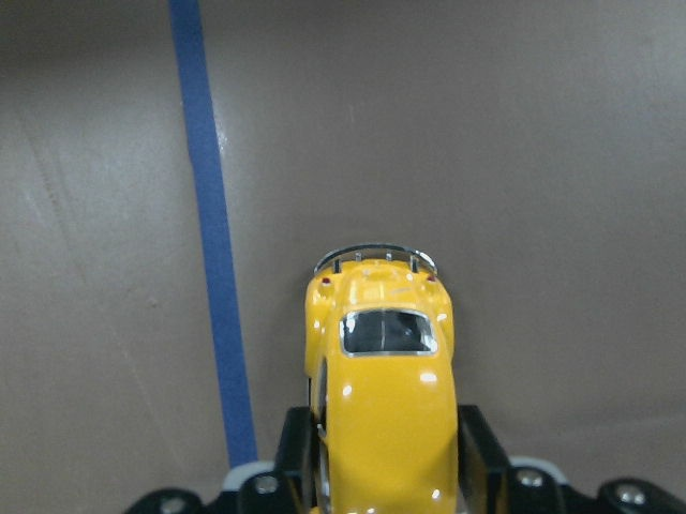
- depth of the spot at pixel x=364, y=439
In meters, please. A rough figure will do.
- 0.13m from the camera.
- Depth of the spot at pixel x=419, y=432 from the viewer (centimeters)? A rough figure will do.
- It's about 13cm away.
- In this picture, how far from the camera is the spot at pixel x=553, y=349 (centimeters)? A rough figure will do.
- The camera is 18cm from the spot at pixel x=553, y=349.
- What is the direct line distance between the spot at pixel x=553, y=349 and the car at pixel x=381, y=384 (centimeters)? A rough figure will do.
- Approximately 8cm.
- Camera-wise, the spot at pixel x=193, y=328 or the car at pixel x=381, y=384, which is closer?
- The car at pixel x=381, y=384 is closer to the camera.
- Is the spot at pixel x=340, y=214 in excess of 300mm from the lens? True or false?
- false
